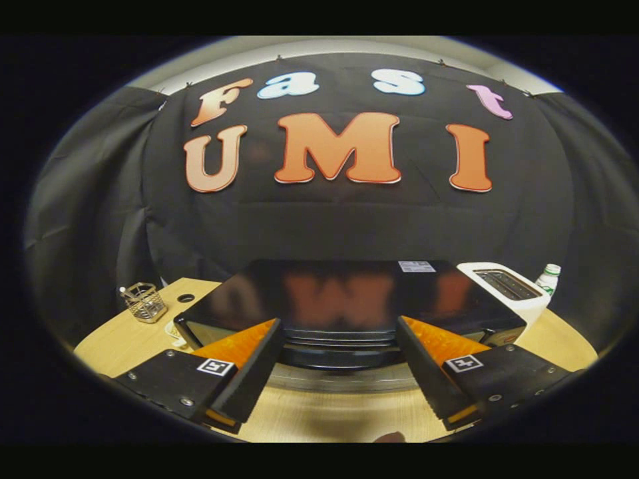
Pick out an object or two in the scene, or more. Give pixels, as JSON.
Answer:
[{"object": "oven", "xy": [347, 303]}]

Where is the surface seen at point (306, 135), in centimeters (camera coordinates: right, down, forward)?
(-5.7, -45.4, 74.3)

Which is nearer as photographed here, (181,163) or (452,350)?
(452,350)

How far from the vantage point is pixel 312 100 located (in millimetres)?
709

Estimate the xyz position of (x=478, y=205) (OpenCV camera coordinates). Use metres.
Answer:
(0.614, -0.160, 0.680)

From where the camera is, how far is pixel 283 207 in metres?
0.820

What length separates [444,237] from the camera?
73.2 cm

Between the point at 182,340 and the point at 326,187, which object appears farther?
the point at 326,187

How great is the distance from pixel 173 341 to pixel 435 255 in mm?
913

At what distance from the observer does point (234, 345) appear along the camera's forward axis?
111mm

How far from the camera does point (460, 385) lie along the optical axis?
0.054 metres

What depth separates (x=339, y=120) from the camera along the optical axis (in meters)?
0.710

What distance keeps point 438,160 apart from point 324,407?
0.886 meters

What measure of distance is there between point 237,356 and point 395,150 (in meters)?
0.813

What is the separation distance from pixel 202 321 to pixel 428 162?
0.836m

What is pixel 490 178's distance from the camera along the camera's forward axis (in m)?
0.646

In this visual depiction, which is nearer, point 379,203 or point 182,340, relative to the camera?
point 182,340

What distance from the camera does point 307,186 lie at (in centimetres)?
78.6
